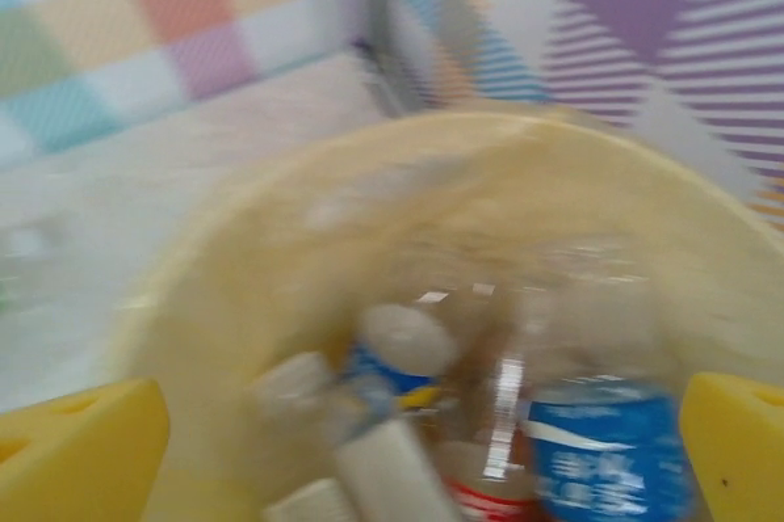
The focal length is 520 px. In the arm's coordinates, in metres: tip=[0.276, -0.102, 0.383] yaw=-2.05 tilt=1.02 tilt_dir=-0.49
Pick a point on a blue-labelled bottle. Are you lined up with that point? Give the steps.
Blue-labelled bottle: pixel (604, 450)
Spot straight below the gripper: (413, 482)
Offset right in the image ≈ 0.074 m
Offset up in the image ≈ 0.007 m
Image right, in the arm's axes = (cos(yaw), sin(yaw)) = (cos(-2.05), sin(-2.05)) = (-0.461, -0.887)
Image up, in the arm's axes = (-sin(yaw), cos(yaw)) = (0.887, -0.461)
Move = offset right * image right + offset up * image up = 0.074 * (-0.461, -0.887) + 0.007 * (0.887, -0.461) = (-0.028, -0.069) m
Target = tip + move = (0.276, -0.102) + (-0.028, -0.069) = (0.248, -0.171) m
Distance to move = sqrt((-0.028)^2 + (-0.069)^2) = 0.074 m
Lined up (within 0.02 m)? 0.074 >= 0.02, so no
